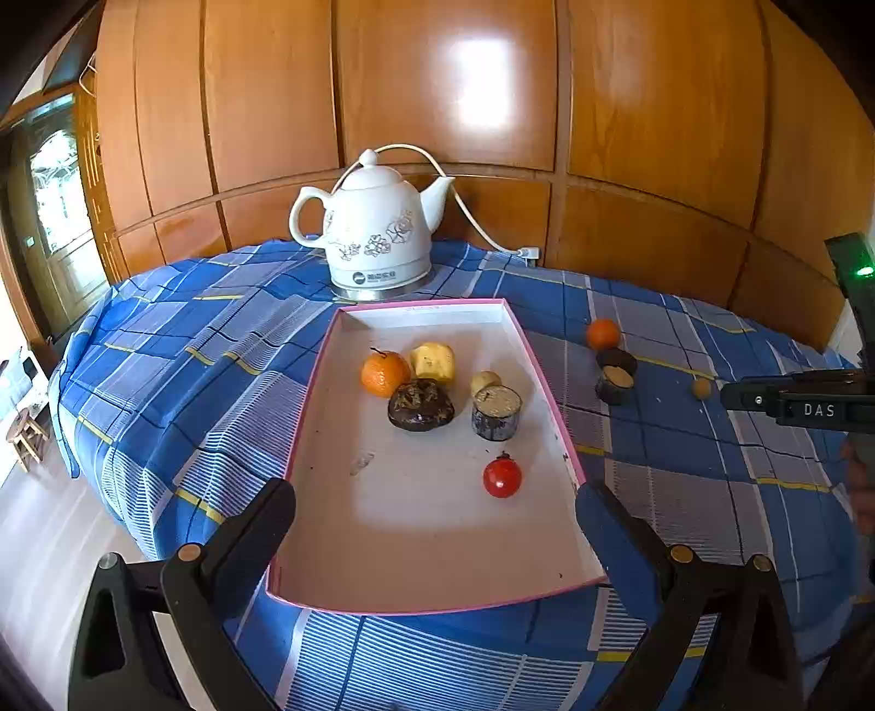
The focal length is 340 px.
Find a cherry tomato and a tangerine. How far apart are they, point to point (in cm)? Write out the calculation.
Cherry tomato: pixel (502, 475), depth ≈ 20.3 cm
Tangerine: pixel (384, 368), depth ≈ 27.2 cm
Difference across the image ≈ 10.9 cm
Depth difference = 27.2 − 20.3 = 6.9 cm
Total distance = √(difference across the image² + depth difference²) = √(10.9² + 6.9²) = 12.9 cm
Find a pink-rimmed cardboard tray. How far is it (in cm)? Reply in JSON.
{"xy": [396, 529], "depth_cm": 20.0}
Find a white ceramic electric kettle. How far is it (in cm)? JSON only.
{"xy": [378, 226], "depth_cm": 37.9}
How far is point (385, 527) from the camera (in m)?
0.20
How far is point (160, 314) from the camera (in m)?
0.48
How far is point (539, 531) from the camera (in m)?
0.19
